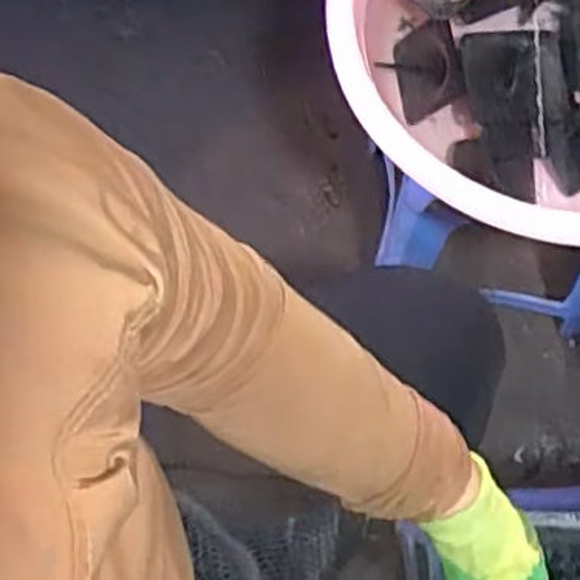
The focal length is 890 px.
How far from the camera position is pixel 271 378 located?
0.504 metres

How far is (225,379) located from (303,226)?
0.925 meters

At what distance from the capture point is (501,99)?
79.5cm

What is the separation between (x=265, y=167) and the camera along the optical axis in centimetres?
140.7

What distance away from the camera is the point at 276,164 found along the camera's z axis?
140.1cm

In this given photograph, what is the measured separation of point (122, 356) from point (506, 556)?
1.280 feet

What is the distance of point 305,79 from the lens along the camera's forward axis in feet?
4.420

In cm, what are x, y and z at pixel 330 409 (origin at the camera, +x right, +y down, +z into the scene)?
(2.4, 6.7, 52.2)

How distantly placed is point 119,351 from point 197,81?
1.191 m

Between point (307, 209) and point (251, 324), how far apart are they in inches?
36.78

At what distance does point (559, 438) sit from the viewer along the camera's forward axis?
1221mm

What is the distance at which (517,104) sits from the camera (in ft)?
2.587

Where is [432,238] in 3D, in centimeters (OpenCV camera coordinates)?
(15.1, -5.5, 93.2)

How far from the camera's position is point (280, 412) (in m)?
0.514

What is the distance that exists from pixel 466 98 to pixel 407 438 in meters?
0.393

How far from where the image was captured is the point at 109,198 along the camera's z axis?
0.913 feet

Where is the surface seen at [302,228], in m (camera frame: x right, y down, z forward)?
(0.020, -0.099, 1.397)

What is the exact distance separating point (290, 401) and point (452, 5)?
0.473 metres
